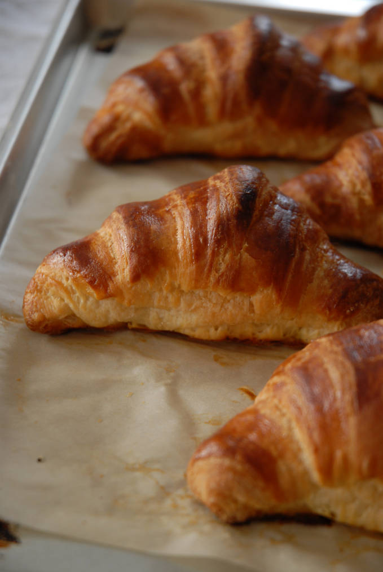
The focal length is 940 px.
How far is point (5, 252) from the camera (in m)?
0.40
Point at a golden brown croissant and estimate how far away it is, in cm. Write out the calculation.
Position in the image: (228, 101)
Opposite edges: (97, 112), (360, 91)
Apparent size = √((360 − 97)² + (112 − 91)²) = 264 px
Actual size ≈ 12.5 cm
Distance = focal length × actual size / apparent size = 940 × 12.5 / 264 = 44.5 cm
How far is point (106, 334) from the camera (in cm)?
37.8
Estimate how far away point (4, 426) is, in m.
0.35
